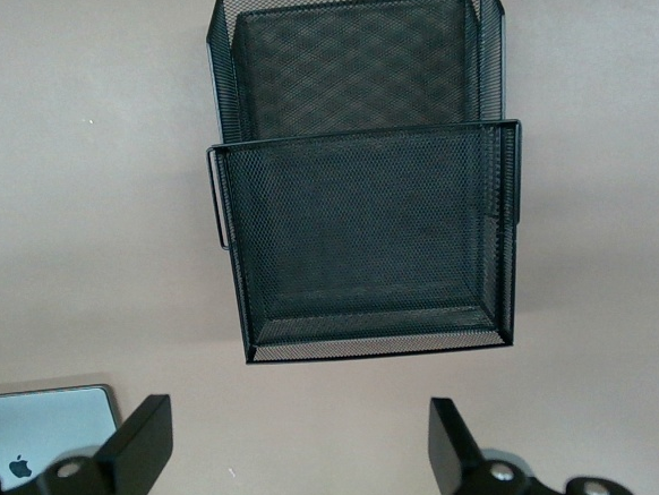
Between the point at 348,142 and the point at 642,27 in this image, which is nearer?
the point at 348,142

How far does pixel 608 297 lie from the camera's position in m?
0.538

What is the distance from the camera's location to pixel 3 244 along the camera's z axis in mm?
544

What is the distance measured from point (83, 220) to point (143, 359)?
19.5 centimetres

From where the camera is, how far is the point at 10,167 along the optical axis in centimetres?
51.9

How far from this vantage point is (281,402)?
58.9cm

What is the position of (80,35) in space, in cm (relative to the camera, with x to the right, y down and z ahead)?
(-27.4, -23.3, 48.1)

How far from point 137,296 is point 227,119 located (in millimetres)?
280

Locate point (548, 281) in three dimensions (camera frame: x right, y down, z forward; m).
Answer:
(0.270, 0.042, 0.535)

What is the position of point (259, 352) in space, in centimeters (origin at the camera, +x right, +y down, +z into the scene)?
(-6.6, 10.0, 41.7)

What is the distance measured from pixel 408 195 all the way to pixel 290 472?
42.2 cm

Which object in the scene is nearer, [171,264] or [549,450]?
[171,264]

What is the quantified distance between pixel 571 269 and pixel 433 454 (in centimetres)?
47.1

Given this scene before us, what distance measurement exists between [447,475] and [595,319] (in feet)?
1.704

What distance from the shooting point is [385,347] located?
0.409 meters

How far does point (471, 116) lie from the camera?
0.485 m

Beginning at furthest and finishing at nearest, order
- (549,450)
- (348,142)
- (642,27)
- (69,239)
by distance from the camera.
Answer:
(549,450), (69,239), (642,27), (348,142)

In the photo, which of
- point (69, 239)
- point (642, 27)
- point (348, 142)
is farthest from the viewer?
point (69, 239)

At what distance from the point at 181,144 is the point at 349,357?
0.308 meters

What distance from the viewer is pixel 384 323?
0.449m

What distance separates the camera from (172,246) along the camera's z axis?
538mm

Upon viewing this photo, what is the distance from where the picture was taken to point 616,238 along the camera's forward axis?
0.519m

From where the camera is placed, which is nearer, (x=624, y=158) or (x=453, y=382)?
(x=624, y=158)
